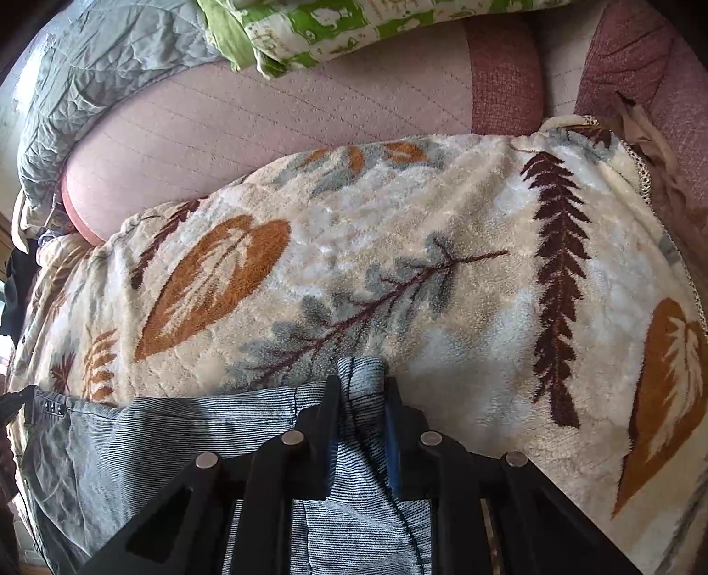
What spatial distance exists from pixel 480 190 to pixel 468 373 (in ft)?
0.45

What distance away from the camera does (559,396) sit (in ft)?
0.36

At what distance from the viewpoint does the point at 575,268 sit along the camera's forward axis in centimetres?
14.1

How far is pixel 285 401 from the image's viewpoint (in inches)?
5.38

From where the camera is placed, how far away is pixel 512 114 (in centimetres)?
22.0

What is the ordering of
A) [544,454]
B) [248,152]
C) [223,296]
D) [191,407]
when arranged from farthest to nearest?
1. [248,152]
2. [223,296]
3. [191,407]
4. [544,454]

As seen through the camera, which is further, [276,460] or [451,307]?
[451,307]

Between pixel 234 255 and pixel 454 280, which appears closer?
pixel 454 280

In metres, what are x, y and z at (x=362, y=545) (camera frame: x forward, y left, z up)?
(0.085, -0.004, -0.112)

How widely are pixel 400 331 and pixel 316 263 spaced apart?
0.07 meters

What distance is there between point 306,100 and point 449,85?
13.6 cm

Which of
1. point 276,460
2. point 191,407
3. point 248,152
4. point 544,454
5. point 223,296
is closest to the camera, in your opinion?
point 276,460

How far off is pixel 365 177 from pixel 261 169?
0.12 m

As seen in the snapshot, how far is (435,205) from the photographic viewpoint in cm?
19.0

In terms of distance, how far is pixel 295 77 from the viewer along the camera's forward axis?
0.20 metres

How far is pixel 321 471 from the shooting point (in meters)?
0.07

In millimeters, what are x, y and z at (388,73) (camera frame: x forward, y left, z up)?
(202, -30, 196)

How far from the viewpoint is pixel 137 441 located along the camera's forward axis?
0.12 m

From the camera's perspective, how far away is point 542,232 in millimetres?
155

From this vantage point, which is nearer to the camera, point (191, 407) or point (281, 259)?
point (191, 407)

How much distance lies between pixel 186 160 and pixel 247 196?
0.382 ft

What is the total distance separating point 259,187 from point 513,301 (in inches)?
9.59

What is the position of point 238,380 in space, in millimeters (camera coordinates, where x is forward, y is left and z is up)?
(157, 72, -56)
